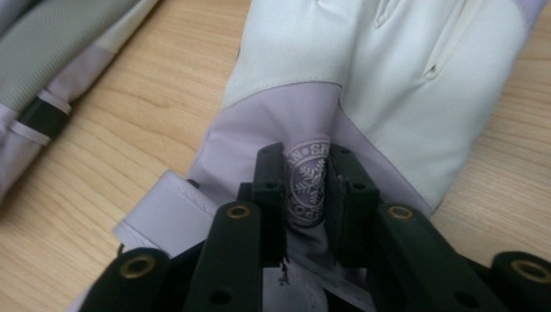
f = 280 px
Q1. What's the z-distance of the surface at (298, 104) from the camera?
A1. 9.3 centimetres.

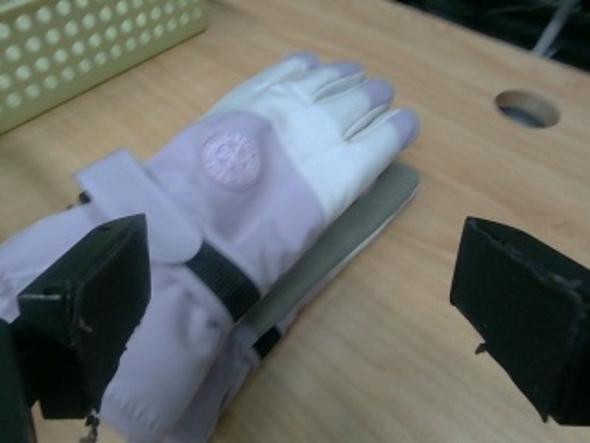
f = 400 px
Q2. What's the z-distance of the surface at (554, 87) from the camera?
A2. 36.4 centimetres.

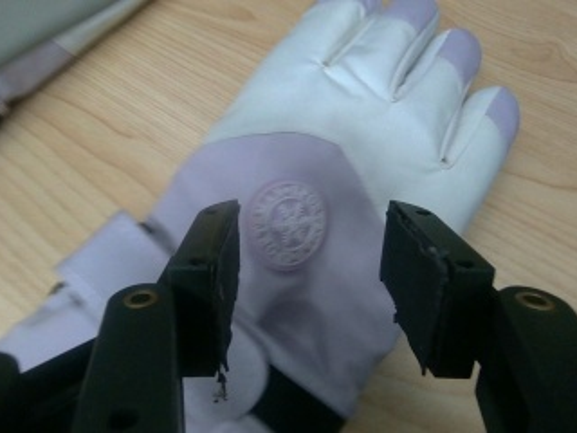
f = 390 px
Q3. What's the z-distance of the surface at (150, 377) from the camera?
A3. 5.2 centimetres.

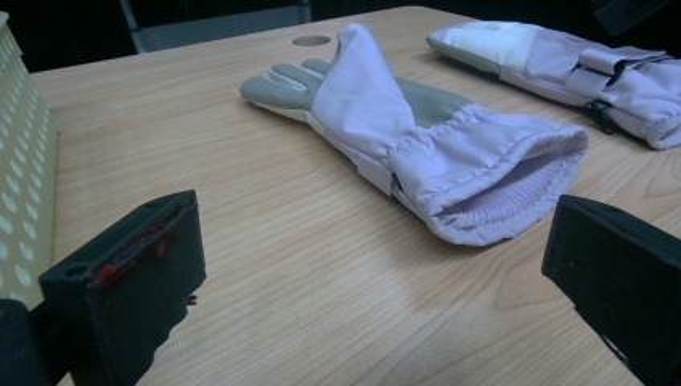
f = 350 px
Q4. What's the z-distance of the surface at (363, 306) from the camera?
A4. 14.4 centimetres.

